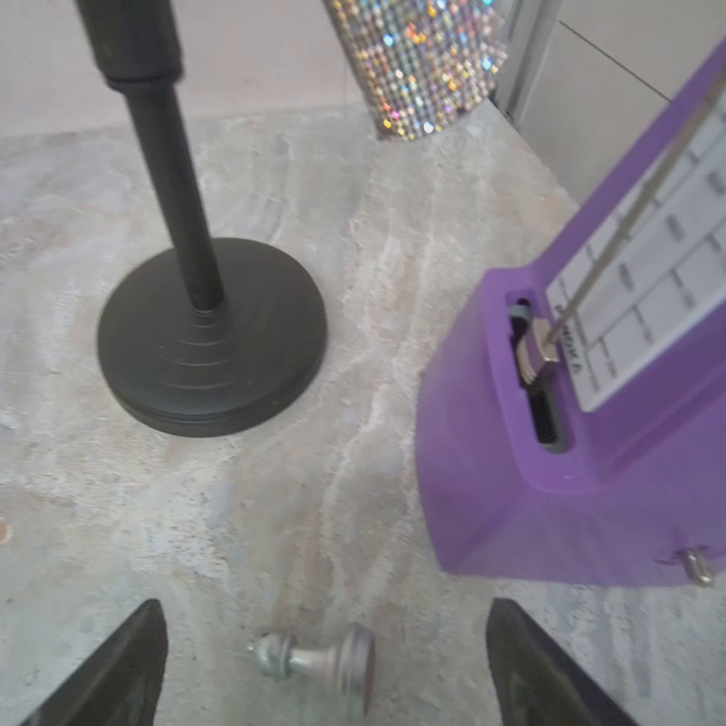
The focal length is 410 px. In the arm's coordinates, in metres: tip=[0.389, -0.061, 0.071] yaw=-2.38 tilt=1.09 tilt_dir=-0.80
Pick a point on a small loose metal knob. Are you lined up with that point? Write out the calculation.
Small loose metal knob: at (315, 659)
Spot straight below the gripper: (330, 639)
Gap right in the image ≈ -0.005 m
Gap up in the image ≈ -0.006 m
Image right, in the arm's axes = (cos(yaw), sin(yaw)) = (cos(-2.38), sin(-2.38)) = (-0.724, -0.690)
Image up, in the arm's axes = (-sin(yaw), cos(yaw)) = (0.690, -0.724)
Move = gap right × image right + gap up × image up = -0.005 × (-0.724, -0.690) + (-0.006) × (0.690, -0.724) = (-0.001, 0.008) m
Goal = tip + move = (0.389, -0.061) + (-0.001, 0.008) = (0.388, -0.053) m
Length of the move = √((-0.001)² + 0.008²) = 0.008 m
Lined up (within 0.02 m)? 0.008 < 0.02, so yes
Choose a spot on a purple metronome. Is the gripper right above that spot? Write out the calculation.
Purple metronome: at (674, 390)
Spot straight below the gripper: (330, 639)
Gap right in the image ≈ 0.073 m
Gap up in the image ≈ 0.034 m
Image right, in the arm's axes = (cos(yaw), sin(yaw)) = (cos(-2.38), sin(-2.38)) = (-0.724, -0.690)
Image up, in the arm's axes = (-sin(yaw), cos(yaw)) = (0.690, -0.724)
Move = gap right × image right + gap up × image up = 0.073 × (-0.724, -0.690) + 0.034 × (0.690, -0.724) = (-0.029, -0.075) m
Goal = tip + move = (0.389, -0.061) + (-0.029, -0.075) = (0.360, -0.136) m
Length of the move = √((-0.029)² + (-0.075)²) = 0.080 m
Lined up (within 0.02 m)? 0.080 ≥ 0.02, so no
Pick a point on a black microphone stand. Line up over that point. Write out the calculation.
Black microphone stand: at (212, 339)
Spot straight below the gripper: (330, 639)
Gap right in the image ≈ -0.057 m
Gap up in the image ≈ 0.111 m
Image right, in the arm's axes = (cos(yaw), sin(yaw)) = (cos(-2.38), sin(-2.38)) = (-0.724, -0.690)
Image up, in the arm's axes = (-sin(yaw), cos(yaw)) = (0.690, -0.724)
Move = gap right × image right + gap up × image up = -0.057 × (-0.724, -0.690) + 0.111 × (0.690, -0.724) = (0.118, -0.041) m
Goal = tip + move = (0.389, -0.061) + (0.118, -0.041) = (0.507, -0.102) m
Length of the move = √(0.118² + (-0.041)²) = 0.125 m
Lined up to begin with (within 0.02 m)? 0.125 ≥ 0.02, so no
